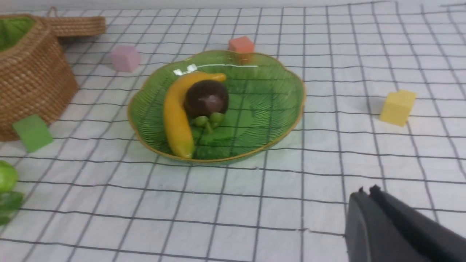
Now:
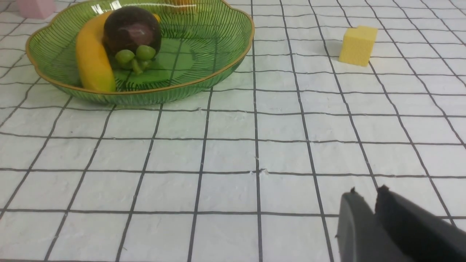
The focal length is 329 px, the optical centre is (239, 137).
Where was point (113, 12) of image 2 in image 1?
[194, 85]
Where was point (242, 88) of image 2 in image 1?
[292, 147]
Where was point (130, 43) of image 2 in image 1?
[206, 111]
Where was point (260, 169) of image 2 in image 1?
[305, 227]
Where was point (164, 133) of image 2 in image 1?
[230, 189]
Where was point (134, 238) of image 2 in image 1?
out of view
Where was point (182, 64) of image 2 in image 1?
[243, 121]
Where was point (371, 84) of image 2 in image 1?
[406, 146]
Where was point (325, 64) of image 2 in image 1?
[366, 124]
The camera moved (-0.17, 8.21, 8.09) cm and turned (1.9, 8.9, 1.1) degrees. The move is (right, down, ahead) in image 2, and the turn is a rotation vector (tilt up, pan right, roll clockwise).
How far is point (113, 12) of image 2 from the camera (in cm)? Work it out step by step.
In image 1: (194, 85)
Lens distortion: small
Without the rotation = (194, 85) rotated by (-1.9, -8.9, -1.1) degrees = (140, 96)
Shift in y = 96 - 12 = 84 px
Pixels from centre = 96 - 137 = -41 px
Depth = (focal length × move down - pixels from centre × move ahead) / shift = (329 × 8.21 - (-41) × 8.09) / 84 = (2701.09 - (-331.69)) / 84 = 3032.78 / 84 = 36.1 cm
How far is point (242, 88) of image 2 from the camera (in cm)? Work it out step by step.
In image 1: (292, 147)
Lens distortion: small
Without the rotation = (292, 147) rotated by (-1.9, -8.9, -1.1) degrees = (241, 157)
Shift in y = 157 - 88 = 69 px
Pixels from centre = 157 - 137 = 20 px
Depth = (focal length × move down - pixels from centre × move ahead) / shift = (329 × 8.21 - 20 × 8.09) / 69 = (2701.09 - 161.8) / 69 = 2539.29 / 69 = 36.8 cm
